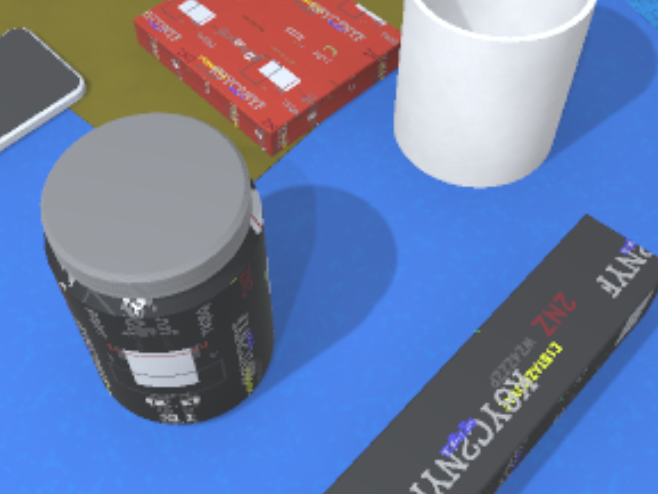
Operator: How far off is the box at pixel 461,438 from whoever took this picture (mm)? A rough figure will do.
Robot: The camera sees the box at pixel 461,438 at a depth of 347 millimeters.
Operator: Which object has the greater depth, the surface at 374,94 or the mug at pixel 483,83?
Robot: For the surface at 374,94 versus the mug at pixel 483,83, the deeper object is the surface at 374,94.
Operator: What depth does the camera see the surface at 461,442 at (mm)? A rough figure will do.
Robot: Along the camera's viewing axis, the surface at 461,442 is 346 millimeters out.
Operator: Which of the surface at 629,51 and the surface at 486,458 is at the front, depth-wise?
Robot: Of the surface at 486,458 and the surface at 629,51, the one nearer the lens is the surface at 486,458.
Operator: In this picture, how far from the camera is the surface at 58,344 (mm)? A rough figure will do.
Robot: The camera sees the surface at 58,344 at a depth of 411 millimeters.
Operator: How far away from the viewer does the surface at 470,201 sit (mm)? A rough figure will do.
Robot: Looking through the camera, the surface at 470,201 is about 459 millimeters away.
